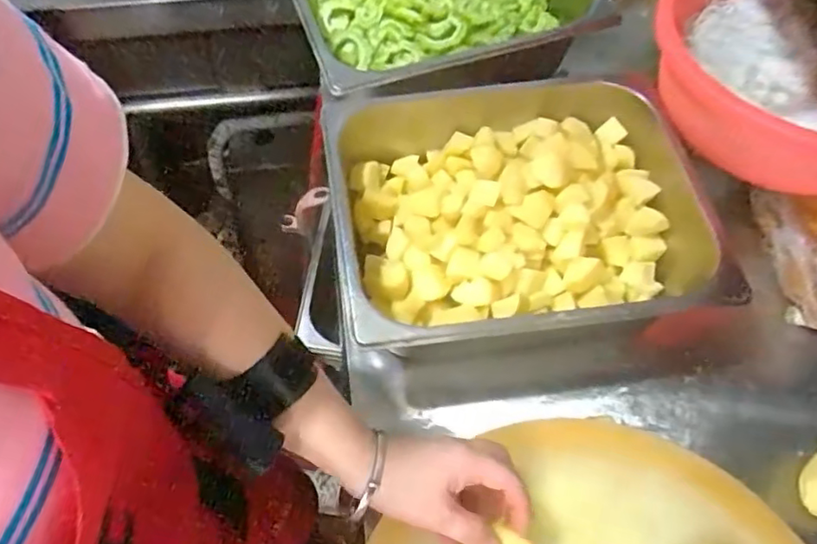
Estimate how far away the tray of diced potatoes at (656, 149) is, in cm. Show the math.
Opposite edges: (333, 247), (712, 206)
Real span ≈ 33.3 cm
Span in pixels = sqrt((712 - 333)^2 + (247 - 206)^2) = 381 px
Focal length ≈ 600 px
Depth = focal length * real span / span in pixels = 600 * 33.3 / 381 = 52.4 cm
